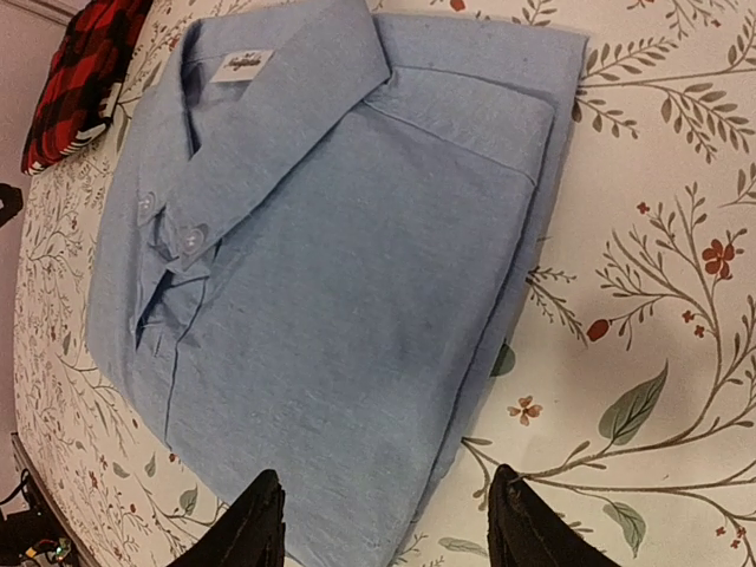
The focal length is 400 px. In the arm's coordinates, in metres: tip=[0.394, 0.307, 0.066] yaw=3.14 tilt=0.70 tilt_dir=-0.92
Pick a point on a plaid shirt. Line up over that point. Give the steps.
Plaid shirt: pixel (92, 56)
Spot straight below the gripper: (448, 436)
Offset right in the image ≈ -0.324 m
Offset up in the image ≈ 0.303 m
Image right, in the arm's axes = (cos(yaw), sin(yaw)) = (cos(3.14), sin(3.14)) = (-1.000, 0.002)
Image up, in the arm's axes = (-sin(yaw), cos(yaw)) = (-0.002, -1.000)
Move = offset right × image right + offset up × image up = -0.324 × (-1.000, 0.002) + 0.303 × (-0.002, -1.000) = (0.323, -0.304) m
New position = tip + move = (0.394, 0.307) + (0.323, -0.304) = (0.717, 0.003) m
Distance to move = √(0.323² + (-0.304)²) = 0.444 m
Lined up to begin with (within 0.02 m)? 0.444 ≥ 0.02, so no
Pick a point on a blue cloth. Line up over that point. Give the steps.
Blue cloth: pixel (324, 223)
Spot straight below the gripper: (448, 436)
Offset right in the image ≈ -0.049 m
Offset up in the image ≈ 0.084 m
Image right, in the arm's axes = (cos(yaw), sin(yaw)) = (cos(3.14), sin(3.14)) = (-1.000, 0.002)
Image up, in the arm's axes = (-sin(yaw), cos(yaw)) = (-0.002, -1.000)
Move = offset right × image right + offset up × image up = -0.049 × (-1.000, 0.002) + 0.084 × (-0.002, -1.000) = (0.049, -0.084) m
New position = tip + move = (0.394, 0.307) + (0.049, -0.084) = (0.443, 0.223) m
Distance to move = √(0.049² + (-0.084)²) = 0.097 m
Lined up to begin with (within 0.02 m)? 0.097 ≥ 0.02, so no
